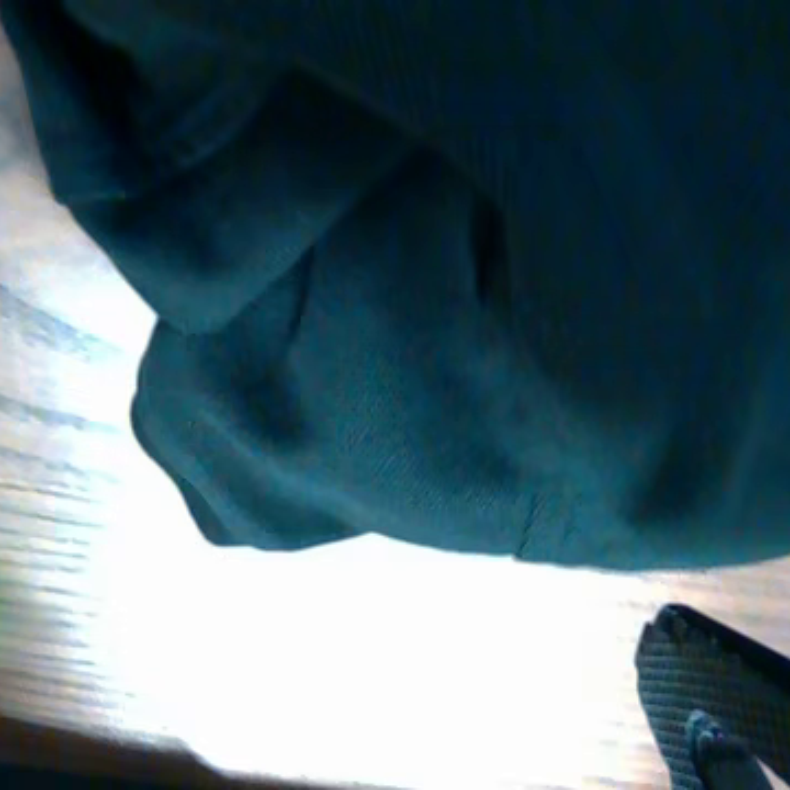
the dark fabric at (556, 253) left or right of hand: right
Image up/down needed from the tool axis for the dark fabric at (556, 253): up
